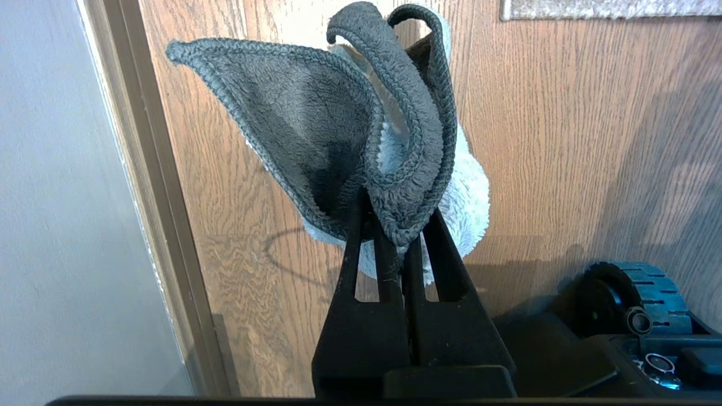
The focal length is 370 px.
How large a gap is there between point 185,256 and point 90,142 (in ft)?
0.661

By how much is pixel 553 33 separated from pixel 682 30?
14.0 cm

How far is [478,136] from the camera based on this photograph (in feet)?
1.513

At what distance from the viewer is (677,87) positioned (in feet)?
1.412

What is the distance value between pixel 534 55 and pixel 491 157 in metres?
0.126

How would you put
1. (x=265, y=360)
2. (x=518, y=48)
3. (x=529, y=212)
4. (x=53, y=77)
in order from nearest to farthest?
(x=53, y=77), (x=518, y=48), (x=529, y=212), (x=265, y=360)

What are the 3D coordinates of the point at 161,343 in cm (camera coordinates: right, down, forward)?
(-26.0, 17.4, 47.4)

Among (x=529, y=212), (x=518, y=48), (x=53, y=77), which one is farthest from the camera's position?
(x=529, y=212)

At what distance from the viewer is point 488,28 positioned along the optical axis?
1.340 ft

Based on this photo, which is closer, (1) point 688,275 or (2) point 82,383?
(2) point 82,383

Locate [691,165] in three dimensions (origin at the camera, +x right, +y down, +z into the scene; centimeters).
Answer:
(42.4, -5.7, 47.0)

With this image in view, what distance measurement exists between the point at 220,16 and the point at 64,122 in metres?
0.192

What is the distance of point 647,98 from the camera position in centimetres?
43.7

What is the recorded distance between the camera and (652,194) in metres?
0.488

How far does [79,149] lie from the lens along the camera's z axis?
34.1 cm

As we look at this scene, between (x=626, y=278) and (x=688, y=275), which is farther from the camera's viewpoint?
(x=688, y=275)

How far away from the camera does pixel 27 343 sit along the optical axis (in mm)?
296

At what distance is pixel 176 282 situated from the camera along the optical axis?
1.594ft

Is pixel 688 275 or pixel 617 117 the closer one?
pixel 617 117

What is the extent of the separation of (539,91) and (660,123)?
6.30 inches

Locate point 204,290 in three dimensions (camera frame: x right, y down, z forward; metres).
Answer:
(-0.239, 0.123, 0.558)

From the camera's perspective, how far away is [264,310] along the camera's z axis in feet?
1.899

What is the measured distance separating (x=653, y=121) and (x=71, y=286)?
0.660m
